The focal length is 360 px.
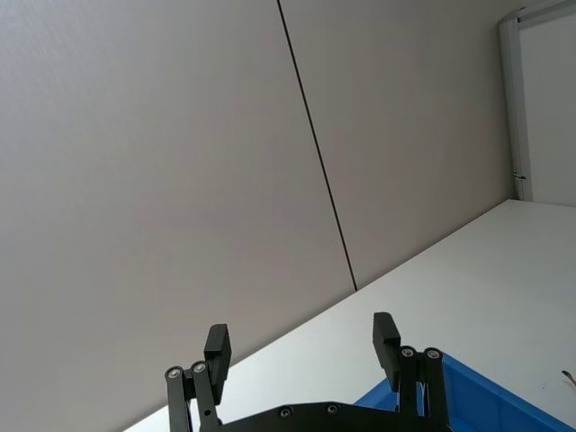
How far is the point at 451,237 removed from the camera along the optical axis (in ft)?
2.19

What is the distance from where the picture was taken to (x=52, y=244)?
0.40 metres

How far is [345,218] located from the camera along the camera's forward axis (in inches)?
22.71

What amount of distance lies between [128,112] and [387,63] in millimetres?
395

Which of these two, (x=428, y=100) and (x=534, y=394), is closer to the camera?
(x=534, y=394)

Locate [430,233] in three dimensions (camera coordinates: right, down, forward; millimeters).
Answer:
(267, 43, 669)

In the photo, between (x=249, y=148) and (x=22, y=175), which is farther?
(x=249, y=148)

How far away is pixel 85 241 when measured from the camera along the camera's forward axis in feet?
1.35

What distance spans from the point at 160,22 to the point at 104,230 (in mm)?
256

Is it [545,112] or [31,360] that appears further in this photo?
[545,112]

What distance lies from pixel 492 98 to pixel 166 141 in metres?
0.61

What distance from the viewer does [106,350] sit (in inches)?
17.29

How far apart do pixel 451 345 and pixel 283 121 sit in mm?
362

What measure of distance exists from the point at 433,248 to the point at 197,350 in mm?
439

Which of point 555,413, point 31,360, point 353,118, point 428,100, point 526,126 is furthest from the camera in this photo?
point 526,126

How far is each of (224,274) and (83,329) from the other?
0.18 m

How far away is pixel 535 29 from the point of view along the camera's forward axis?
58.9 centimetres

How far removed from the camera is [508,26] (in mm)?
616

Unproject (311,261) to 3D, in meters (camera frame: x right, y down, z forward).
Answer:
(0.035, 0.080, 0.560)

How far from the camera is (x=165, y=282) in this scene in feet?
1.51

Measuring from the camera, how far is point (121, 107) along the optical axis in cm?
40.9

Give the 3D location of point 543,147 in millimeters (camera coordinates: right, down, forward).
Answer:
(470, -118, 650)

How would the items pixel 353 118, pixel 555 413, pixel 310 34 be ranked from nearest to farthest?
1. pixel 555 413
2. pixel 310 34
3. pixel 353 118
